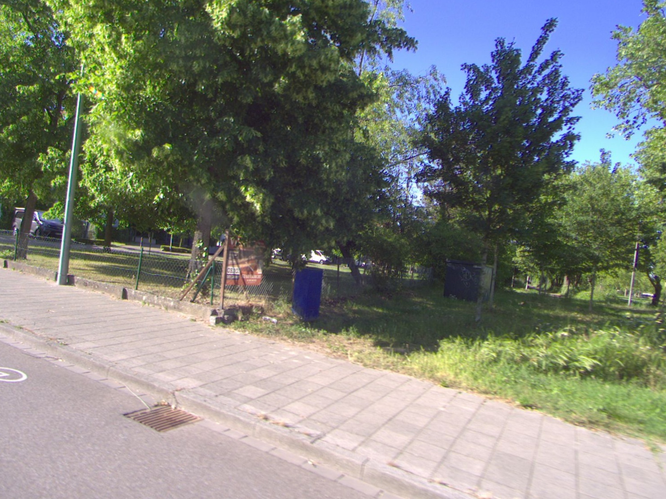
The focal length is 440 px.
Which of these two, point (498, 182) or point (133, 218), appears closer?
point (498, 182)

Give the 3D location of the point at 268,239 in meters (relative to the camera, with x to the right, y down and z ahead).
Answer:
(-1.23, -0.19, 8.28)

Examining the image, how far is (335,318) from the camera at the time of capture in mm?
8996

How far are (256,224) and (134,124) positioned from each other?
100 inches

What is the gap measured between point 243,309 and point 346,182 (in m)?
3.14

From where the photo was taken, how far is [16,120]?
35.1ft

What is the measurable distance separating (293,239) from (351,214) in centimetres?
132

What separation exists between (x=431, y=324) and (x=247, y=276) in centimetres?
404

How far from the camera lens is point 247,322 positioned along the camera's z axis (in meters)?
7.57

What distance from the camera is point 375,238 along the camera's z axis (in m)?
15.8

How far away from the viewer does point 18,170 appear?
36.2 ft

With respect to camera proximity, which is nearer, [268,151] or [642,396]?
[642,396]

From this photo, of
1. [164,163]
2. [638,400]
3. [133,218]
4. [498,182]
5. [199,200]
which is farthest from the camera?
[133,218]

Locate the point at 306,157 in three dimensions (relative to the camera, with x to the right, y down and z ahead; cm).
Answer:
(-48, -154, 775)

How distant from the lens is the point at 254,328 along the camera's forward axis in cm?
725

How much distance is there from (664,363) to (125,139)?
838 cm

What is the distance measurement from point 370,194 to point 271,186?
191 cm

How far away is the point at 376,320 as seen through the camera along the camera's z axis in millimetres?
9696

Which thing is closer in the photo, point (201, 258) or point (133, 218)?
point (201, 258)

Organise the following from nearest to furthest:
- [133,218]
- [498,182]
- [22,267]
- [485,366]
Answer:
[485,366] < [498,182] < [22,267] < [133,218]

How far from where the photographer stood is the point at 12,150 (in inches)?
434

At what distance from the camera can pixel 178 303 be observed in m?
7.91

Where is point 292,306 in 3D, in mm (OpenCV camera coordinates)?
(-785, 1065, 8507)
